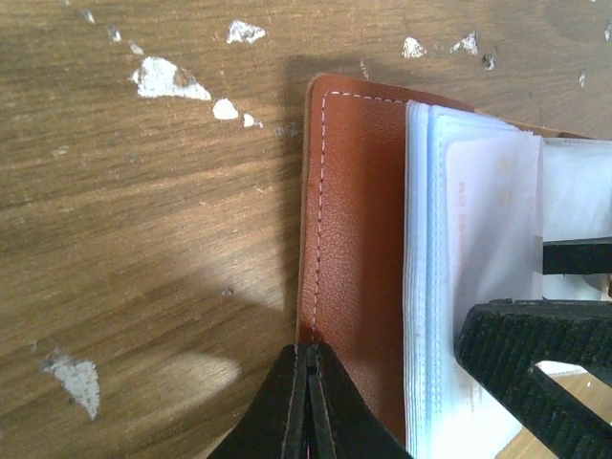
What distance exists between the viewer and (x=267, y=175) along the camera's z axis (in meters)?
0.084

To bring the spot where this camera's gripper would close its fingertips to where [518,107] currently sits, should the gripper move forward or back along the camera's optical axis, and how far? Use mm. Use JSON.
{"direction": "forward", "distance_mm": 38}

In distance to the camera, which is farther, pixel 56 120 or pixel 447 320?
pixel 447 320

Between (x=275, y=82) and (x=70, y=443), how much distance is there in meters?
0.083

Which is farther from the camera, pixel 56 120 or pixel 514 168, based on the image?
pixel 514 168

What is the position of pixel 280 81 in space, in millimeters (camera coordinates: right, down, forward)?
(-5, -33, 82)

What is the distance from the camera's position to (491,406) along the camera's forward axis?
0.098m

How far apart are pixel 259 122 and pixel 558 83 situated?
0.432 ft

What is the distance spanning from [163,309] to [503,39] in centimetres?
13.1

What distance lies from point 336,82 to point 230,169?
3.2cm

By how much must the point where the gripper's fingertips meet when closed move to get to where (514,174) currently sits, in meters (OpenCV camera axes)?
(0.058, -0.051, 0.009)

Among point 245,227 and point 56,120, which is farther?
point 245,227

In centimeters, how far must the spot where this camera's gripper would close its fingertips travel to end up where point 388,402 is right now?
2.5

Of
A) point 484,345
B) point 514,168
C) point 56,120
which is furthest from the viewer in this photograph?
point 514,168

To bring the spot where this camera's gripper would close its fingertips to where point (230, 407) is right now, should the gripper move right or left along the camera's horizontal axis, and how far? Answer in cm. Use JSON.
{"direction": "left", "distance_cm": 1.8}

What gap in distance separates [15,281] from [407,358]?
0.257ft

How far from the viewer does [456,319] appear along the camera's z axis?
0.087 m

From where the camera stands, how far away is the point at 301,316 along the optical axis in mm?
91

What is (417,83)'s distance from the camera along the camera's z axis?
0.104 metres

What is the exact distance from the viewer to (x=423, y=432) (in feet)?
0.281

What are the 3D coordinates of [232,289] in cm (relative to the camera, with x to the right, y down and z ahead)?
(-1.6, 1.3, 8.4)

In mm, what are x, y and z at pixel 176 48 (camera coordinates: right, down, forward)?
(-24, -34, 69)

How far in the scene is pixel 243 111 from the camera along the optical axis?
0.078m

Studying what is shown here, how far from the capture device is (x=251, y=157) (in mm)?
81

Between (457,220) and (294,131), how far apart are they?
0.043 metres

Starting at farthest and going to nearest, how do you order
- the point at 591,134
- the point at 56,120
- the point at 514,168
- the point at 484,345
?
the point at 591,134
the point at 514,168
the point at 484,345
the point at 56,120

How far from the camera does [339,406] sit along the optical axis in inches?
2.44
